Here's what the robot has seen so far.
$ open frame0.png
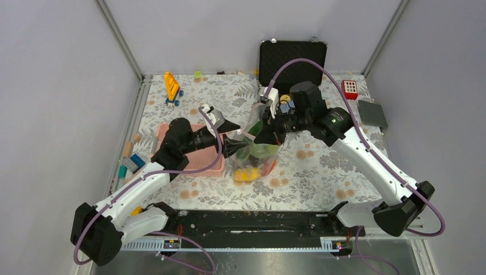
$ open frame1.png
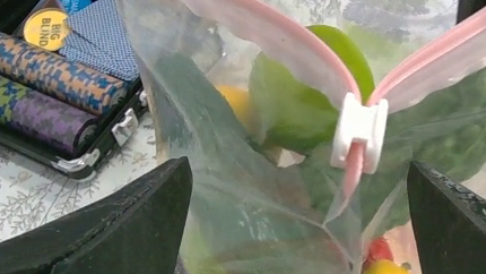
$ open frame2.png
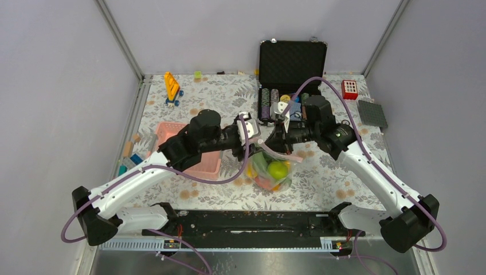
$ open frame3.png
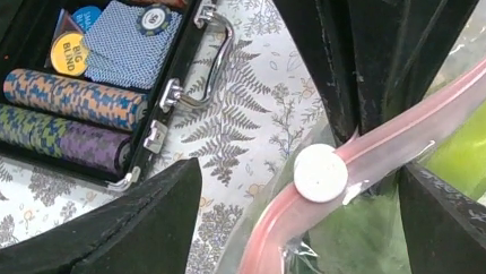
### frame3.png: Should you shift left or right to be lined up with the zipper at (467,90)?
right

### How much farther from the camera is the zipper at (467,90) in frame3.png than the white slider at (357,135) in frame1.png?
0.040 m

